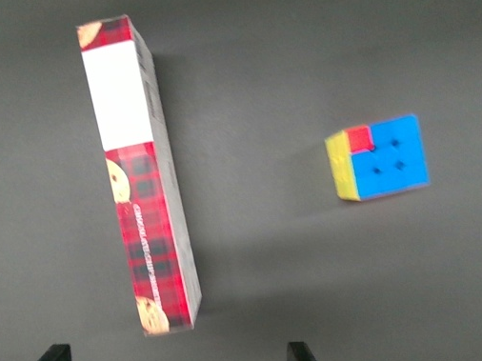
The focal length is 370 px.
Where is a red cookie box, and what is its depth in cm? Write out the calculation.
Position in the image: (142, 177)
Edge pixels: (108, 19), (177, 331)
Size in pixels = sqrt((177 - 108)**2 + (331 - 19)**2) = 320 px
True size ~ 23.6 cm
Depth = focal length * true size / size in pixels = 370 * 23.6 / 320 = 27.3 cm
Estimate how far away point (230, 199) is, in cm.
35.6
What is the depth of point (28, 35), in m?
0.353
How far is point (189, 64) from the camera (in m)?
0.346
